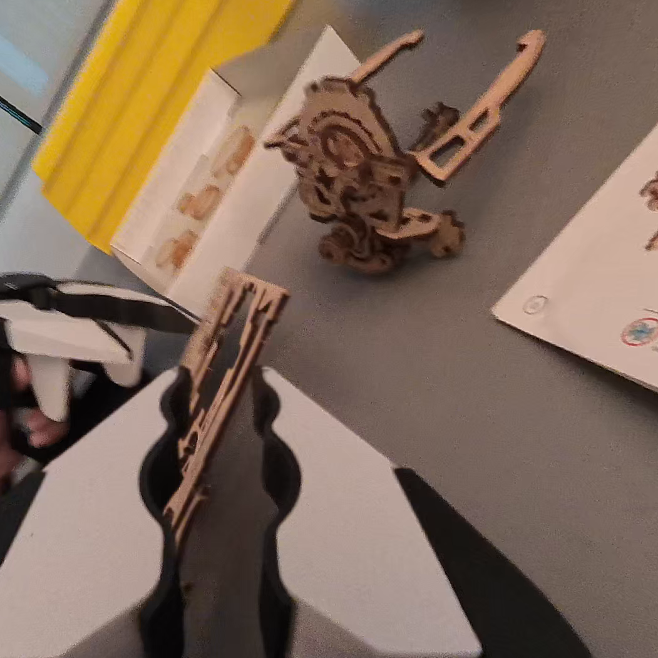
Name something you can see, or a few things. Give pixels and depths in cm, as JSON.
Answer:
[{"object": "white box", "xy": [213, 174], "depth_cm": 42.6}, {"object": "partly built wooden model", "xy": [362, 194], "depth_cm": 19.5}, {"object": "yellow bin", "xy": [180, 38], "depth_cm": 42.2}]

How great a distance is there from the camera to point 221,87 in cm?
44.8

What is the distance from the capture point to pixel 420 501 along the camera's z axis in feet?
0.289

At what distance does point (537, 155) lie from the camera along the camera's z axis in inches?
8.04

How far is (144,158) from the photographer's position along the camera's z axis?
43.4cm

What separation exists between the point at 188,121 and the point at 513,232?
336 millimetres

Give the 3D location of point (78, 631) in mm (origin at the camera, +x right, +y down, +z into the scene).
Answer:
(-33, 39, 55)

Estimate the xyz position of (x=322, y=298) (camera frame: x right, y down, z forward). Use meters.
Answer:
(-0.007, -0.011, 0.245)

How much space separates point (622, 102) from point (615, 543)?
0.137 m

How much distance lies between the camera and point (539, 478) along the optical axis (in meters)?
0.141

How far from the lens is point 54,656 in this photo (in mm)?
51

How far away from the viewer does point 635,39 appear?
0.203 m

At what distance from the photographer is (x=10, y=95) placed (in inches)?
91.94
